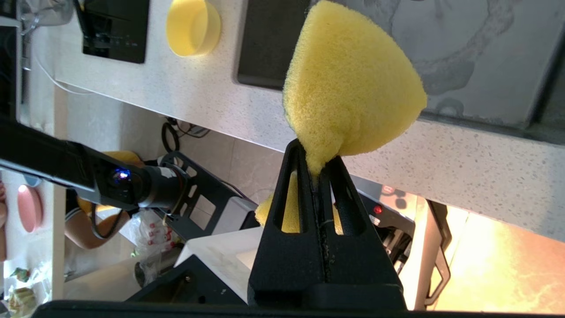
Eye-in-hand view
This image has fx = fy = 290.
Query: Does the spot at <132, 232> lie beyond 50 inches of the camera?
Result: Yes.
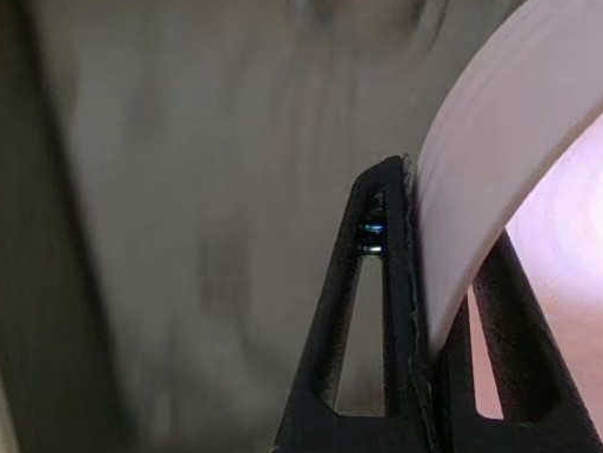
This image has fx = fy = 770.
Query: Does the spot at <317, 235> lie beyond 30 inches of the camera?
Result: No.
